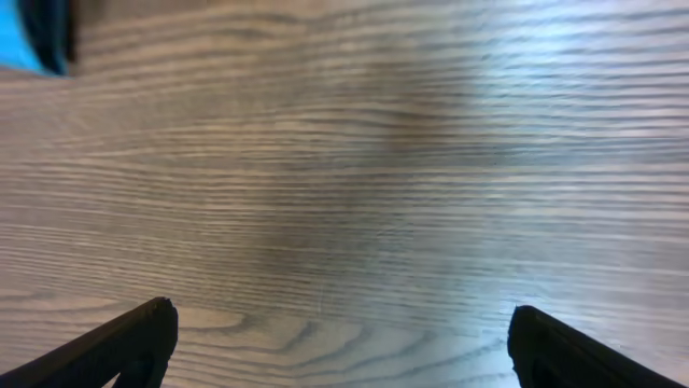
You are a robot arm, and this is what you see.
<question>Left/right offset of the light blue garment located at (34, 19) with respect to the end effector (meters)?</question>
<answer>left by 0.144</answer>
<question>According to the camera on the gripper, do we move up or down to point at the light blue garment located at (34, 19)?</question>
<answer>up</answer>
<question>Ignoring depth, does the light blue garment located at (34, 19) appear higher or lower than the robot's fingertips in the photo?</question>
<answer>higher</answer>
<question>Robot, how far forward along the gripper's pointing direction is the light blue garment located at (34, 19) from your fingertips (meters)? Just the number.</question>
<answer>0.109</answer>
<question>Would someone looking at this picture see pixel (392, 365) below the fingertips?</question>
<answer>yes</answer>
